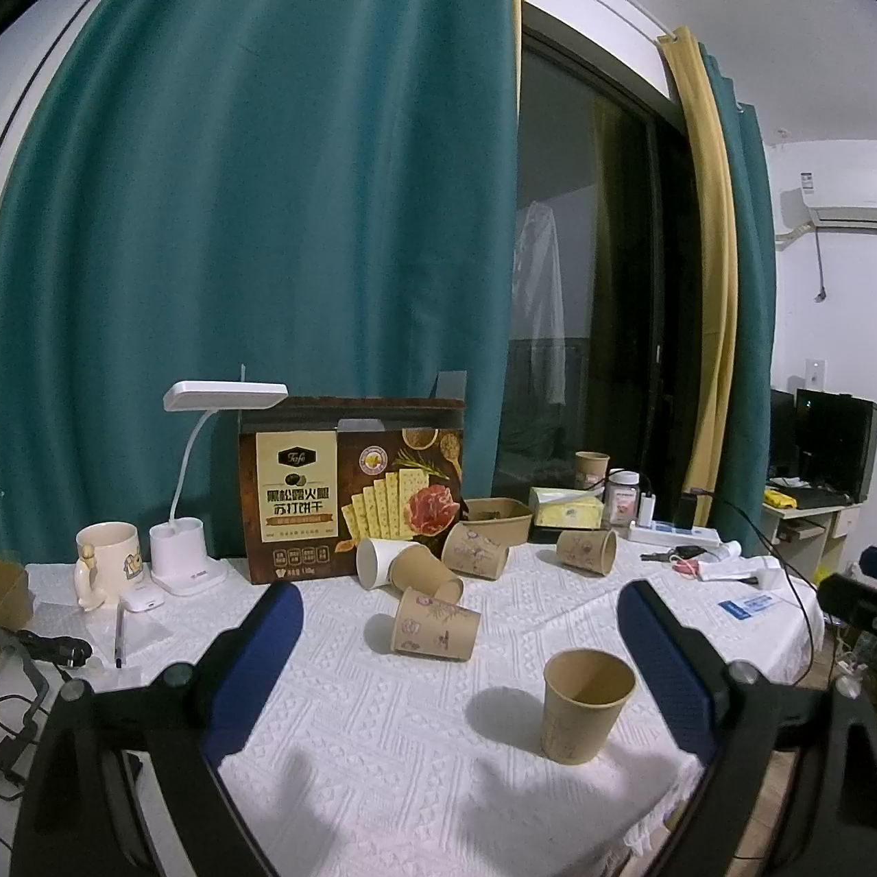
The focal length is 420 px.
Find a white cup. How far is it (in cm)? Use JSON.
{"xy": [377, 555], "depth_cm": 53.8}
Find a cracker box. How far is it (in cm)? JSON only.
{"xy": [331, 472], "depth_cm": 55.1}
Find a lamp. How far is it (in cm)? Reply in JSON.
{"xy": [182, 568], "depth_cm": 48.2}
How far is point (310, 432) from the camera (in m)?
0.526
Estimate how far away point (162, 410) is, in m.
0.503
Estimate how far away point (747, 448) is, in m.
1.042
